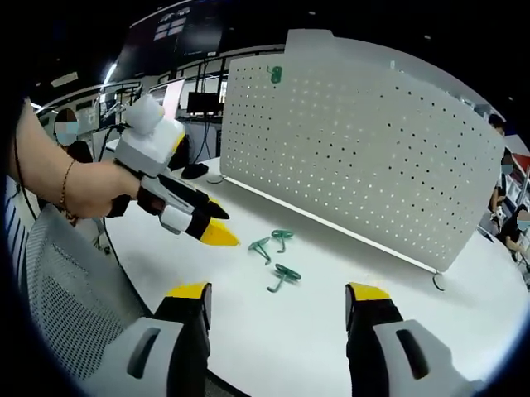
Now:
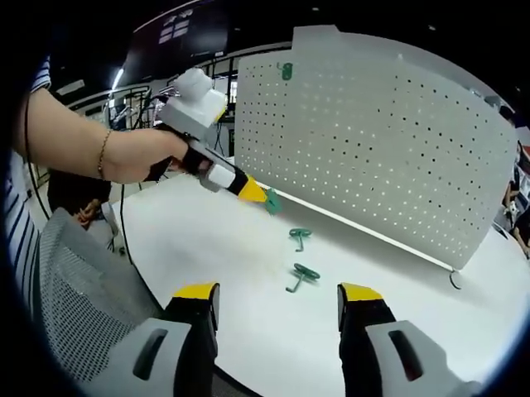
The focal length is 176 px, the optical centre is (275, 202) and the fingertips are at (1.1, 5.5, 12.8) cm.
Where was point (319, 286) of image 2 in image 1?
[300, 286]
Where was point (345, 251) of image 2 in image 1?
[325, 252]
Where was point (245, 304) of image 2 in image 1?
[228, 303]
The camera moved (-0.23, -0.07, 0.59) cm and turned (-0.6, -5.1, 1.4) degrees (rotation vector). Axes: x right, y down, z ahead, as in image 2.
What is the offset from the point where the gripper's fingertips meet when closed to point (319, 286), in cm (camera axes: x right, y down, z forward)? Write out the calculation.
Match in image 1: (300, 286)
Lens distortion: small
With the camera's turn undone = (300, 286) rotated by (0.6, 5.1, -1.4) degrees = (318, 284)
Shift in y = 284 - 286 = -2 px, too small to triangulate
Depth: about 23.7 cm
Right of the camera: about 6.7 cm
Down from the camera: about 12.6 cm
From the fingertips = (right, down, depth) - fingertips = (6.7, 12.6, 23.7) - (1.1, 5.5, 12.8) = (5.6, 7.1, 10.9) cm
Between the fingers? no
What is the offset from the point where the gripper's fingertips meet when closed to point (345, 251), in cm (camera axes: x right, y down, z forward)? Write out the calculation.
Match in image 1: (325, 252)
Lens distortion: small
With the camera's turn undone = (325, 252) rotated by (0.6, 5.1, -1.4) degrees = (343, 250)
Shift in x = 343 - 345 = -2 px, too small to triangulate
Depth: about 30.5 cm
Right of the camera: about 13.4 cm
Down from the camera: about 9.1 cm
From the fingertips = (right, down, depth) - fingertips = (13.4, 9.1, 30.5) - (1.1, 5.5, 12.8) = (12.3, 3.6, 17.7) cm
Between the fingers? no
